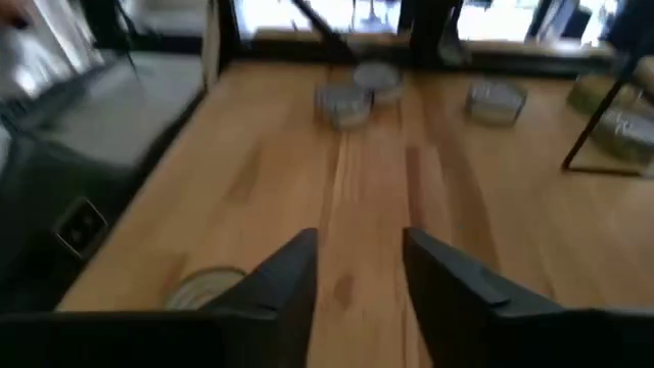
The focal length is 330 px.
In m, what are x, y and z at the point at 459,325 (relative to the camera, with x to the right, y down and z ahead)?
(0.026, 0.029, 0.068)

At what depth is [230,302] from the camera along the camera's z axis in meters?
0.060

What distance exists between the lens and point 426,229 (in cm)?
35.6

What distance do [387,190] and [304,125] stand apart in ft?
0.548

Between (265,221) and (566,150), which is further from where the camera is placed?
(566,150)

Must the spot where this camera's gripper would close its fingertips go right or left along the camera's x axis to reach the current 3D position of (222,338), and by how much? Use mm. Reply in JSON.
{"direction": "left", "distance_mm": 23}

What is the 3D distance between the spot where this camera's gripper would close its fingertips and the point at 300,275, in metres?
0.040

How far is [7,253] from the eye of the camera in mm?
310

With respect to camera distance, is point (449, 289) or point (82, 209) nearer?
point (449, 289)

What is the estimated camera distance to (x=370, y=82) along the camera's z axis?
0.513 m

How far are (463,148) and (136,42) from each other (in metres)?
0.631

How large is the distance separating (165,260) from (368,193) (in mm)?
226

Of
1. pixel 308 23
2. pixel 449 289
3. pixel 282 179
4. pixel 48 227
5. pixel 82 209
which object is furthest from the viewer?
pixel 308 23

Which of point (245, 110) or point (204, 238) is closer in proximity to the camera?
point (204, 238)

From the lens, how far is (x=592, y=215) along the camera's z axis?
0.374 metres

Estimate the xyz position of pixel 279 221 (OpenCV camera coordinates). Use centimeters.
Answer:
(-5.9, 3.9, 36.0)

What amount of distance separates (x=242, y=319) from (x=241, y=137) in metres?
0.442

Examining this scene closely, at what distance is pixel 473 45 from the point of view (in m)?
0.641

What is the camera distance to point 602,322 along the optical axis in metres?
0.037

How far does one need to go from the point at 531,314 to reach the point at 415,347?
24.6cm

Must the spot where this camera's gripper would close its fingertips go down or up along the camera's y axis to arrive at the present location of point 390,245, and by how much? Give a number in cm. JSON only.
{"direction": "down", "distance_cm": 4.4}

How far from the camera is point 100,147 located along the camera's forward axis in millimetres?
432

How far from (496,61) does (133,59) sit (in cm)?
67.0

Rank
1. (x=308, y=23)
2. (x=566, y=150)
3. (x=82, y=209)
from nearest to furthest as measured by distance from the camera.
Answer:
(x=82, y=209), (x=566, y=150), (x=308, y=23)

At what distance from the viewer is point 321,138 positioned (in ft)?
1.516

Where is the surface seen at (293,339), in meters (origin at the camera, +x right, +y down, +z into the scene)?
(-0.008, 0.033, 0.070)

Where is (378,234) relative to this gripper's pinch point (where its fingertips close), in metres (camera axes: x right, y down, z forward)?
(0.037, 0.034, 0.241)
